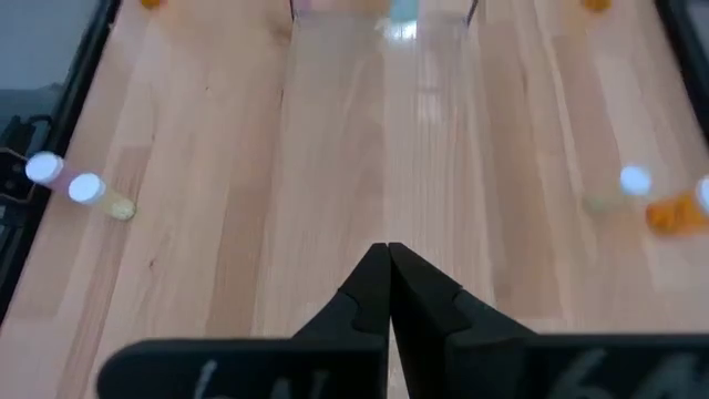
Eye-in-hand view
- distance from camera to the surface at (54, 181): 12.8 inches
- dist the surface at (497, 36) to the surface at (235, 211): 15.2 inches
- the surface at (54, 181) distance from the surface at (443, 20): 16.8 inches
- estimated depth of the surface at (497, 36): 18.0 inches
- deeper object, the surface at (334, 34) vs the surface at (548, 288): The surface at (334, 34)
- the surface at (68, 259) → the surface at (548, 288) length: 18.5 inches
